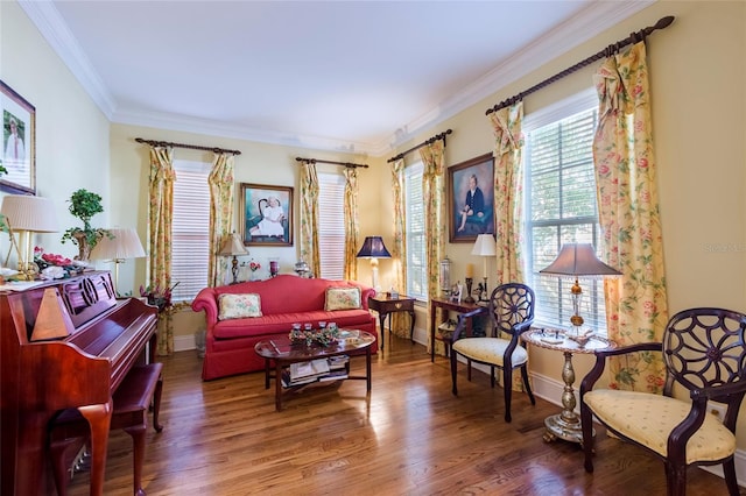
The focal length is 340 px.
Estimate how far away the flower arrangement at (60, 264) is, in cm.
199.0
